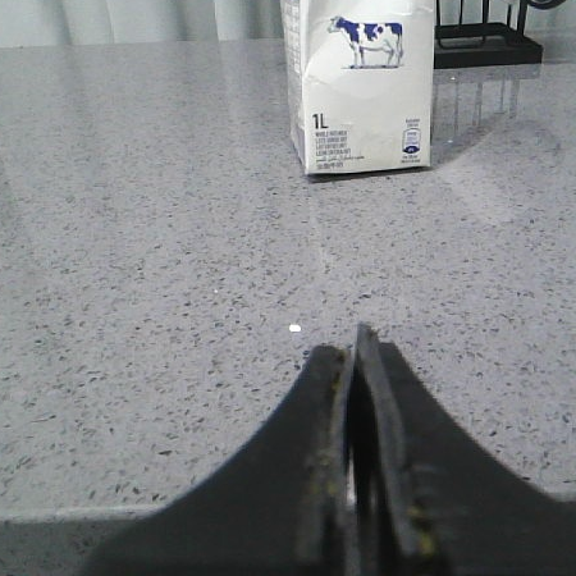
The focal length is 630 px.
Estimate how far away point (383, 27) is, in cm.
32.3
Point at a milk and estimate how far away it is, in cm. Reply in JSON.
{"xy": [357, 19], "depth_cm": 32.0}
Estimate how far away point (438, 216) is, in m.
0.317
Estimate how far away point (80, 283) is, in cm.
27.2
